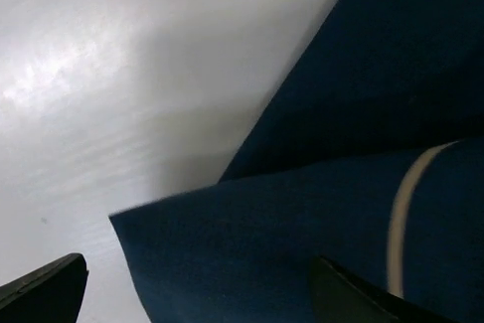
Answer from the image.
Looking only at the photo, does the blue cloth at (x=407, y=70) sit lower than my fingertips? no
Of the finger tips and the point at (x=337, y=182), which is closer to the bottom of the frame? the finger tips
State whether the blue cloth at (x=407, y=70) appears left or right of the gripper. right
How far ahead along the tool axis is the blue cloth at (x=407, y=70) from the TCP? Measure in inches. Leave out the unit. 3.6
